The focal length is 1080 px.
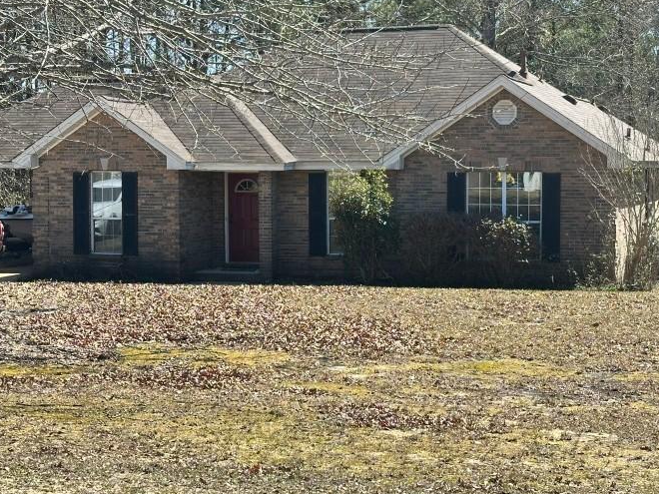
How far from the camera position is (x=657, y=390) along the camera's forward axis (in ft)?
34.6

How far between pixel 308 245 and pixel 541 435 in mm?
14662

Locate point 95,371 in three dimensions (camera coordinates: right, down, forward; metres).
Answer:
(-2.46, 1.31, 11.46)

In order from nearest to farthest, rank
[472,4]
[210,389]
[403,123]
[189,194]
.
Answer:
[210,389] → [403,123] → [189,194] → [472,4]

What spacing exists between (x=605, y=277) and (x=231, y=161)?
7973mm

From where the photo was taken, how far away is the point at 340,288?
67.6ft

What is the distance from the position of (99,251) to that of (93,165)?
187 cm

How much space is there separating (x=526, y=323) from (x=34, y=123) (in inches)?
554

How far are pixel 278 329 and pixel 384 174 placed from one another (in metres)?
8.54

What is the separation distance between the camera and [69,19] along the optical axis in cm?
1148

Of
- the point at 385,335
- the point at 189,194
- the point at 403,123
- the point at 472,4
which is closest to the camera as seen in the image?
the point at 385,335

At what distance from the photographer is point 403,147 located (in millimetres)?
22099

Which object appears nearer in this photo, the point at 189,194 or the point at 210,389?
the point at 210,389

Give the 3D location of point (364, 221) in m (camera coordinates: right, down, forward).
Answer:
(0.73, -0.53, 21.95)

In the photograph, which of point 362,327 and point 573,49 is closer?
point 362,327

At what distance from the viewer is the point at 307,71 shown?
13.9 metres

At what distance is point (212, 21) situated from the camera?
1086 cm

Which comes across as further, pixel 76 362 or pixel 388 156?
pixel 388 156

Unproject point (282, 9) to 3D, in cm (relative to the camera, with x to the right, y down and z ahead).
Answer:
(-48, -241, 1086)

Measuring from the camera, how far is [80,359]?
12162 mm

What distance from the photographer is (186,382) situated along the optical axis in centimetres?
1081

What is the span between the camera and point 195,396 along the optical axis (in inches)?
400

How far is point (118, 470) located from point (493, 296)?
1256 cm
